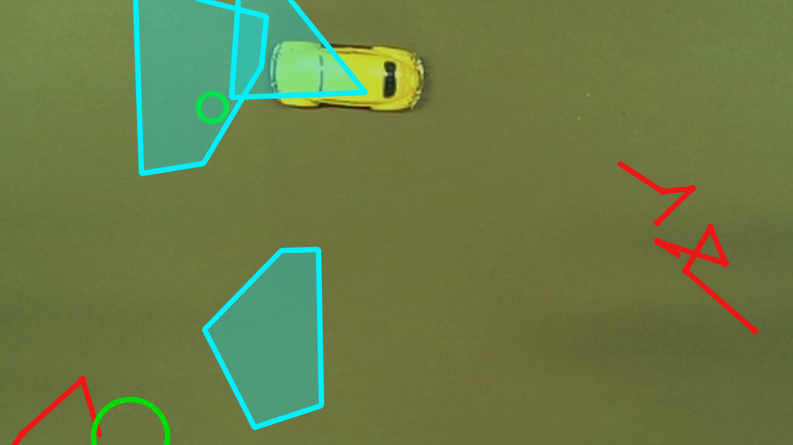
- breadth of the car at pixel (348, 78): 44 millimeters
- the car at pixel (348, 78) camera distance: 499 millimeters
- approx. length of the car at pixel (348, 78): 114 millimeters
